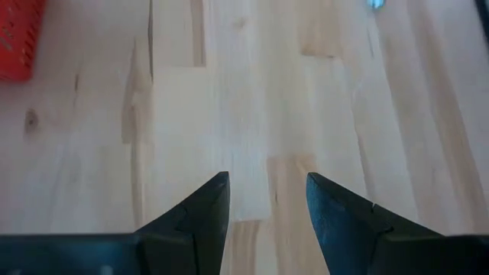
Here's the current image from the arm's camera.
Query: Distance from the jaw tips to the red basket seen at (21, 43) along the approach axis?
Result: 3.0 inches
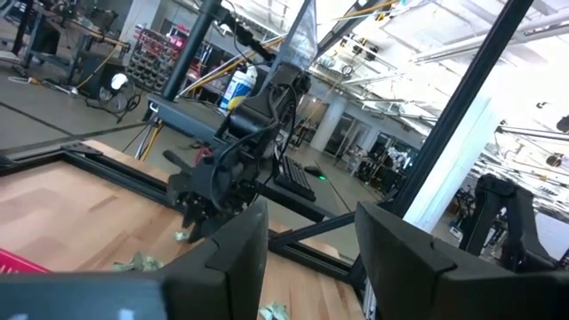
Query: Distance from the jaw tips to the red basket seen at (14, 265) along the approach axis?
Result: 5.5 inches
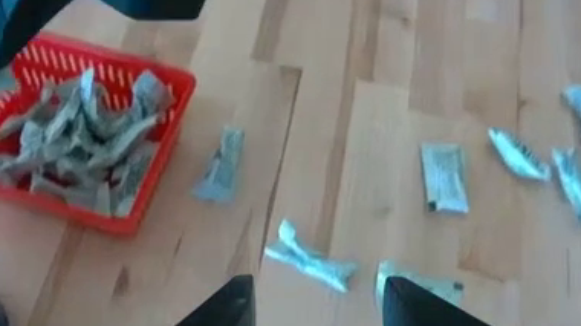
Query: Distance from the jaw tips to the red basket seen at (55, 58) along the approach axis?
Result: 9.8 inches
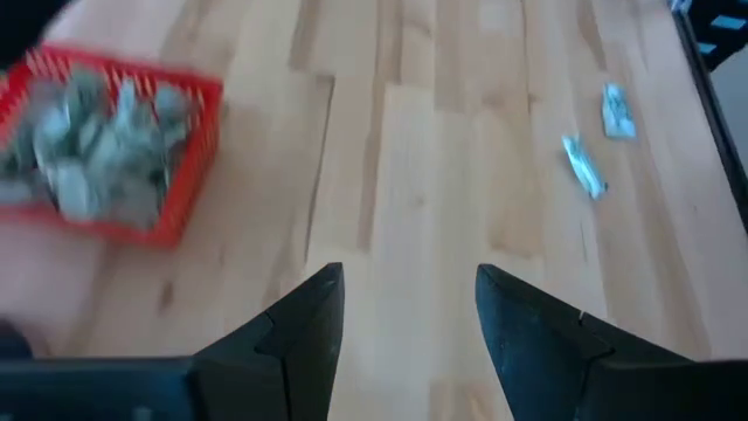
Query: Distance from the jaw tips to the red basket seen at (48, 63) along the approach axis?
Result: 6.6 inches
